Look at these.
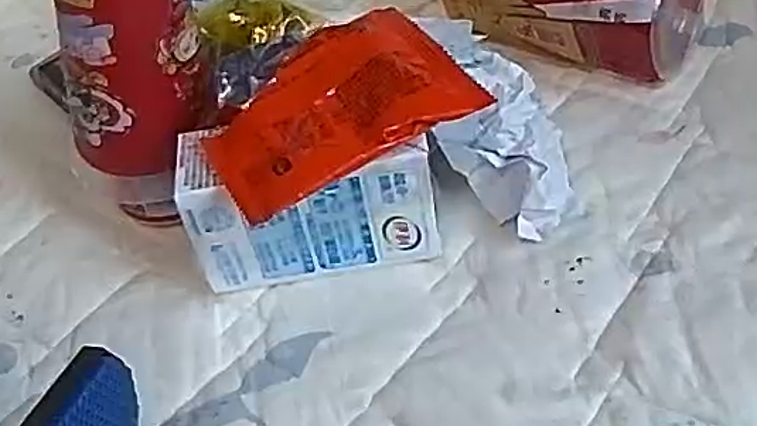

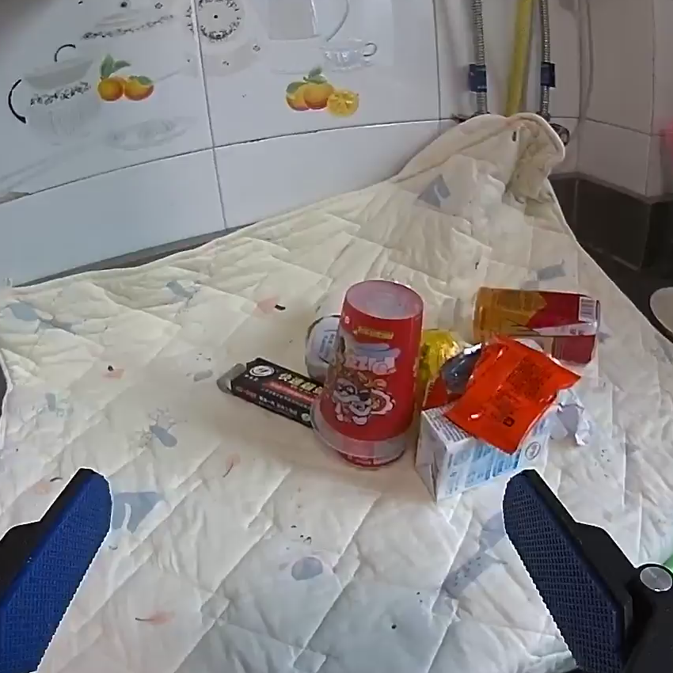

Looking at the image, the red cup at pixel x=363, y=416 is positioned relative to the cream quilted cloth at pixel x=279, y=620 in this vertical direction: up.
